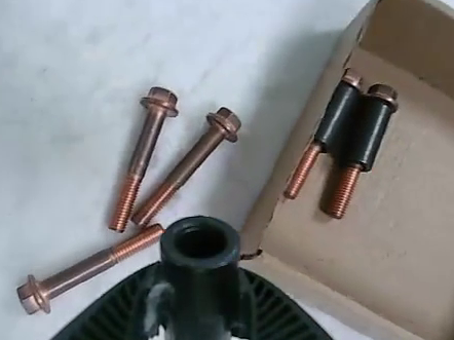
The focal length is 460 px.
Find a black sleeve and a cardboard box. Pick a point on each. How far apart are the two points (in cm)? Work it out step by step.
Black sleeve: at (200, 314), depth ≈ 11.9 cm
Cardboard box: at (447, 247), depth ≈ 26.6 cm
Gap across the image ≈ 13.9 cm
Depth gap = 26.6 − 11.9 = 14.7 cm
Total distance = √(gap across the image² + depth gap²) = √(13.9² + 14.7²) = 20.2 cm
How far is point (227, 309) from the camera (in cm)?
12.2
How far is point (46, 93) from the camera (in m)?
0.245
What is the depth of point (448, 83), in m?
0.262
